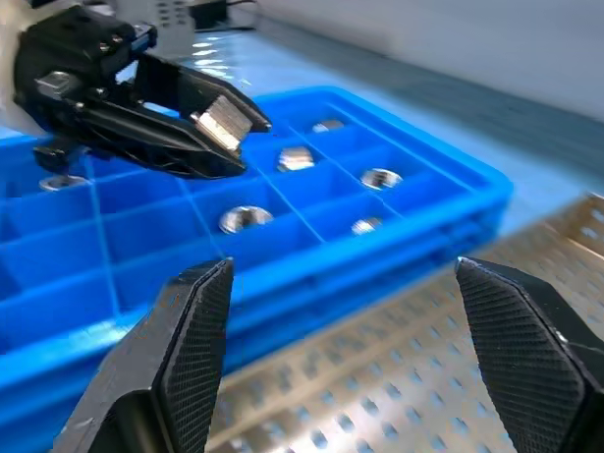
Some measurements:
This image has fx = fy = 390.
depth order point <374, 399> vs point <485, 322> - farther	point <374, 399>
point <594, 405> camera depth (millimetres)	57
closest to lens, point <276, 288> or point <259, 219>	point <276, 288>
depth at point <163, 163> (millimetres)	174
